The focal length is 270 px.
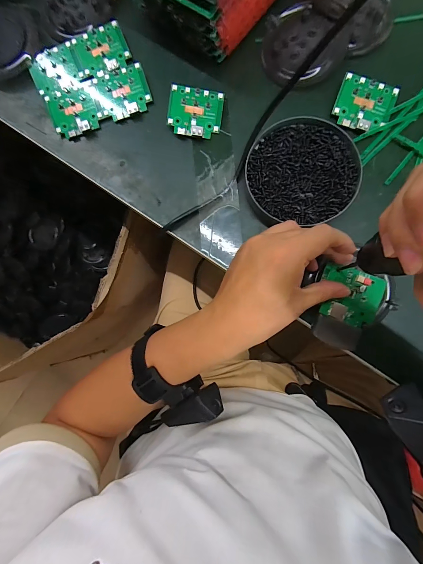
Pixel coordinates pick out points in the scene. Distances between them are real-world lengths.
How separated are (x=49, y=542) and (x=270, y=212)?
0.311 meters

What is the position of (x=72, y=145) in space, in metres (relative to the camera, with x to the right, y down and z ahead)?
(-0.165, -0.162, 0.316)

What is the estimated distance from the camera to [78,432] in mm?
292

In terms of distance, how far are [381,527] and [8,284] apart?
89.5 centimetres

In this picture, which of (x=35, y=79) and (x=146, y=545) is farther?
(x=35, y=79)

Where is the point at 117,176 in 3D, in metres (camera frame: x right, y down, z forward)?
(-0.108, -0.121, 0.305)

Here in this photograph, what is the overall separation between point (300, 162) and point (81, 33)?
0.305 meters

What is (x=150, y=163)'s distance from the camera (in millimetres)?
308

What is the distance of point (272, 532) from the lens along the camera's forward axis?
19.4 centimetres

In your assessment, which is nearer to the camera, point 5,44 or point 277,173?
point 277,173

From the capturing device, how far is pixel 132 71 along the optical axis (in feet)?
1.006

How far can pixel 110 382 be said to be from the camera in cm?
30.7

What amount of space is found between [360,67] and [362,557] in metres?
0.468

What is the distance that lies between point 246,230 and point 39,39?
1.103ft

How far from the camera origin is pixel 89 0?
1.070 feet

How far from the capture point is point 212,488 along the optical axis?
0.710 ft

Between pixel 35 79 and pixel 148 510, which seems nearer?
pixel 148 510

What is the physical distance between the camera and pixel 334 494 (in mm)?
228

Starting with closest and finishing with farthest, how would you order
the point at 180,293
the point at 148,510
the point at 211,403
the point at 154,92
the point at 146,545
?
1. the point at 146,545
2. the point at 148,510
3. the point at 211,403
4. the point at 154,92
5. the point at 180,293

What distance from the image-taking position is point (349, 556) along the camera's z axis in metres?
0.182

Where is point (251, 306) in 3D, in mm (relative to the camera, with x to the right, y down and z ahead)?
(32, 19, 210)

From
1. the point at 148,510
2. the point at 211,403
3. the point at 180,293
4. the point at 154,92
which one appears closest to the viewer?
the point at 148,510

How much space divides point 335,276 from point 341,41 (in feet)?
0.826
